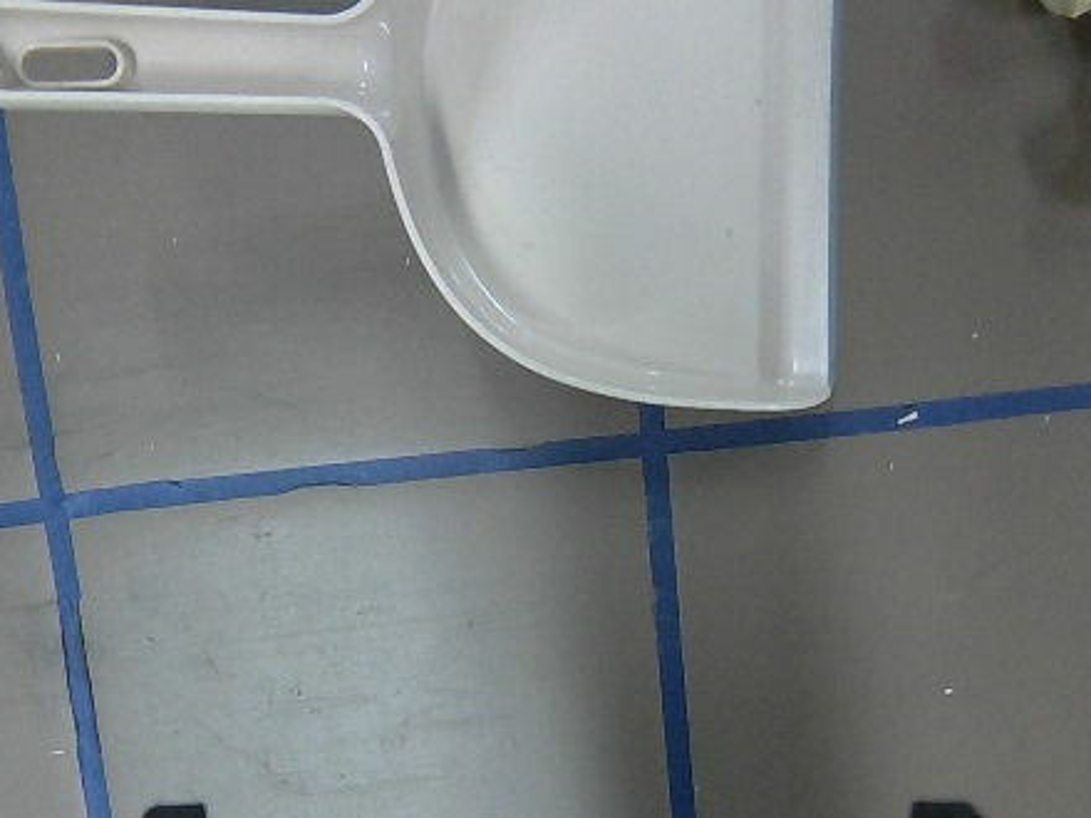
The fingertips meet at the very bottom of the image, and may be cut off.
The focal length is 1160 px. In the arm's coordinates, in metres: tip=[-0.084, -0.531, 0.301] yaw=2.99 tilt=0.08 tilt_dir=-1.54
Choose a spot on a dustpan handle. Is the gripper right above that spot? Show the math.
Dustpan handle: at (23, 53)
Where the gripper would land: (534, 530)
Offset right in the picture ≈ -0.155 m
Offset up in the picture ≈ 0.160 m
Picture right, in the arm's axes = (cos(yaw), sin(yaw)) = (cos(2.99), sin(2.99)) = (-0.989, 0.151)
Picture up, in the arm's axes = (-sin(yaw), cos(yaw)) = (-0.151, -0.989)
Move = offset right × picture right + offset up × picture up = -0.155 × (-0.989, 0.151) + 0.160 × (-0.151, -0.989) = (0.129, -0.182) m
New position = tip + move = (-0.084, -0.531) + (0.129, -0.182) = (0.045, -0.713) m
Distance to move = √(0.129² + (-0.182)²) = 0.223 m
Lined up (within 0.02 m)? 0.223 ≥ 0.02, so no
